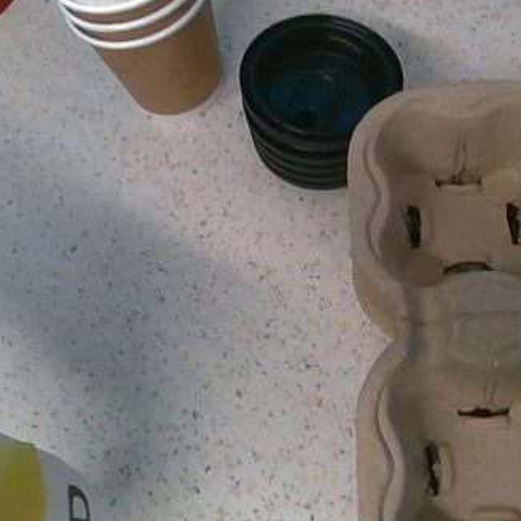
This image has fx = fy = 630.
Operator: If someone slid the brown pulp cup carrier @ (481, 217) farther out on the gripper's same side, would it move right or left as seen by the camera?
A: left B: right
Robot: B
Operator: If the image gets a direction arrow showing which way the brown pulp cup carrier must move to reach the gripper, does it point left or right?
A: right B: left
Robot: B
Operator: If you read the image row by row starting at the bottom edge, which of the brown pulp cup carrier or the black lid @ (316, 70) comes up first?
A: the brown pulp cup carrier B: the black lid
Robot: A
